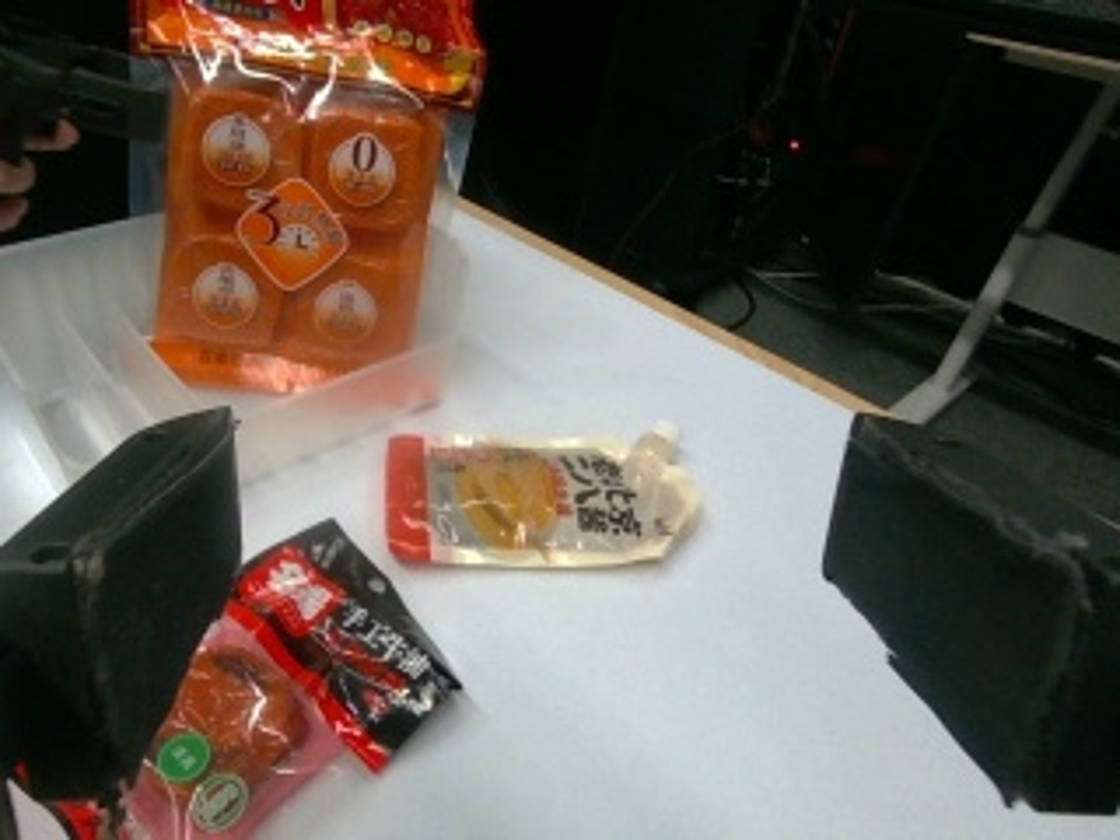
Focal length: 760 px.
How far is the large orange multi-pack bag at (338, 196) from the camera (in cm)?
42.1
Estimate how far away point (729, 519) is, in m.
0.402
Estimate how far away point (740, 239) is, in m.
1.883
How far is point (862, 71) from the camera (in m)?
1.731
